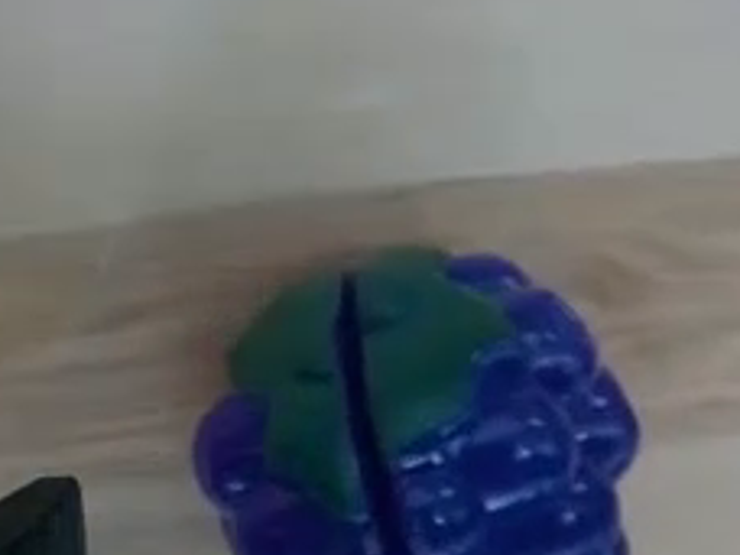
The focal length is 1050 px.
distance from camera to the purple grapes at (410, 511):
4in
lens-to-point (105, 277) distance:
5in
point (261, 245) z distance from camera:
5in
more distant: point (696, 118) or point (267, 27):
Point (696, 118)
point (335, 352) observed depth:
4in
